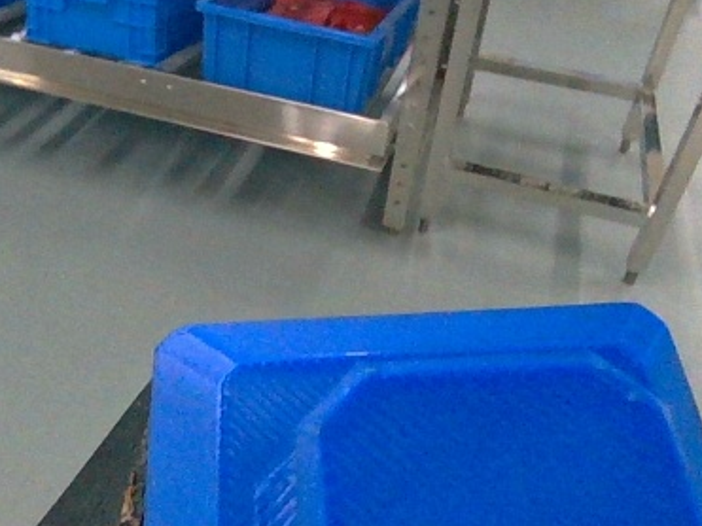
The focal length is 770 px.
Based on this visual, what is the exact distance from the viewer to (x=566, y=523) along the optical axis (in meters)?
0.063

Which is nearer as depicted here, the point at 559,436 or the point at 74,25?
the point at 559,436

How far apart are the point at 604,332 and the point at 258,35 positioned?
1.393 metres

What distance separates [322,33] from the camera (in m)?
1.335

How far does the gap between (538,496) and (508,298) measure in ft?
5.172

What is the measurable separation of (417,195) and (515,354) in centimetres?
168.3

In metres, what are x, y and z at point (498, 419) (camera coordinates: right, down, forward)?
(0.012, 0.013, 0.067)

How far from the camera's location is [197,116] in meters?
1.478

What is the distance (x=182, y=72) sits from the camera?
1.508 metres

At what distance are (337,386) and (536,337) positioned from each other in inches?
0.75

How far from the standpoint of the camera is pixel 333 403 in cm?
6.6

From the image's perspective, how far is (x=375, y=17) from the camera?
166.5 centimetres

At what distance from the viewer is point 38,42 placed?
4.957 ft

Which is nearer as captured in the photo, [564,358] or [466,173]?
[564,358]

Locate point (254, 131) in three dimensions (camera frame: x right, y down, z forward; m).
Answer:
(-0.188, -0.256, 1.467)

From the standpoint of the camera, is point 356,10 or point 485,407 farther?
point 356,10

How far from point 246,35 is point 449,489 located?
4.634ft

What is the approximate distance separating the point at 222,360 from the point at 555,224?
1.829 meters

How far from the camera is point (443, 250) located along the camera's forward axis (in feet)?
5.599

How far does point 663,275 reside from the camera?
5.663 ft

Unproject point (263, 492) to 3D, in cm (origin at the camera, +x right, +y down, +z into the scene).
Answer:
(-0.7, 1.9, 6.2)
